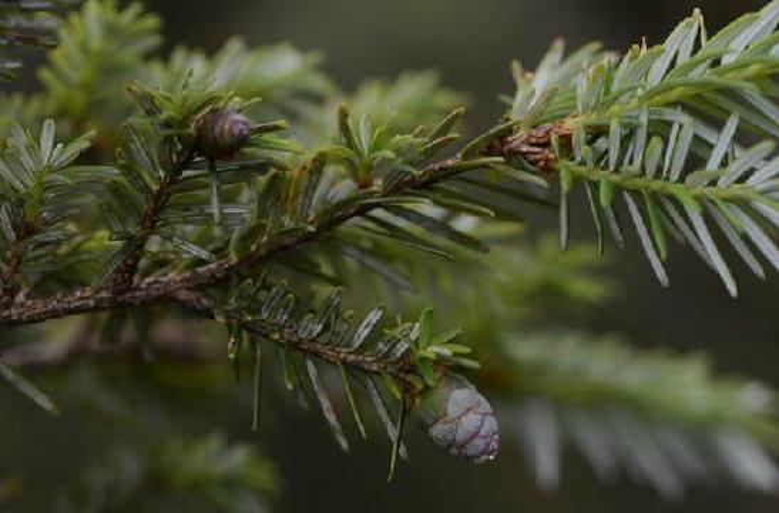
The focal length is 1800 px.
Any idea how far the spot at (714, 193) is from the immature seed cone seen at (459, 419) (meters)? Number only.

0.056

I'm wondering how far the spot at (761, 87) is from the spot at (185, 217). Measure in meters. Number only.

0.099

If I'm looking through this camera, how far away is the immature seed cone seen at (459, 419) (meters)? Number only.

0.293

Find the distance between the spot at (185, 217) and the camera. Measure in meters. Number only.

0.308

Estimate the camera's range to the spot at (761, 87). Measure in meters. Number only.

0.296

